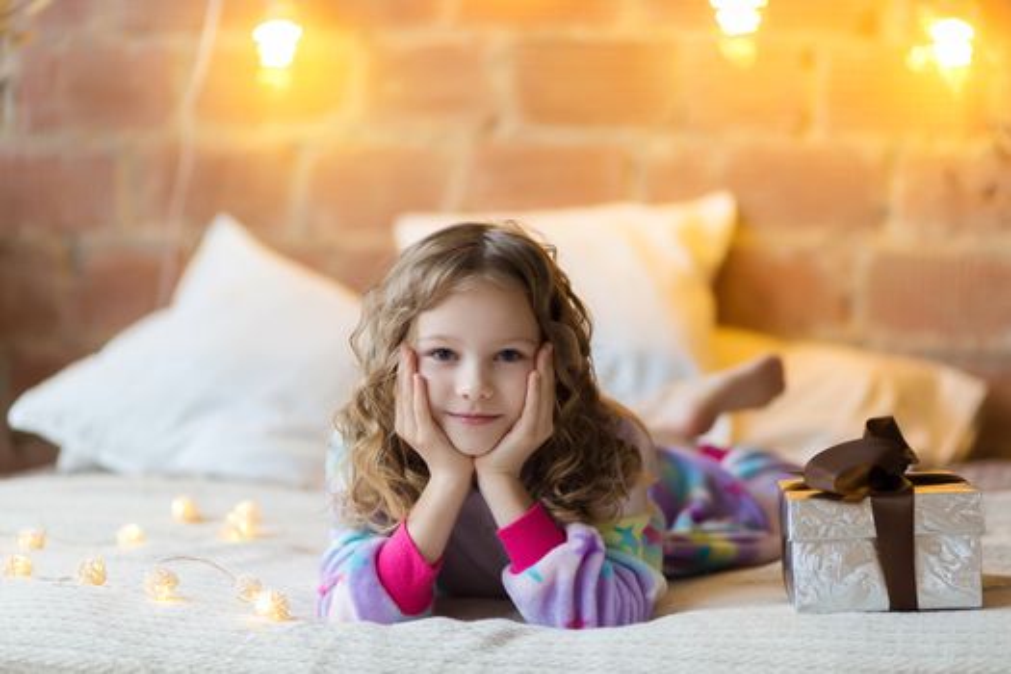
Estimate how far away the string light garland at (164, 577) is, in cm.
168.0
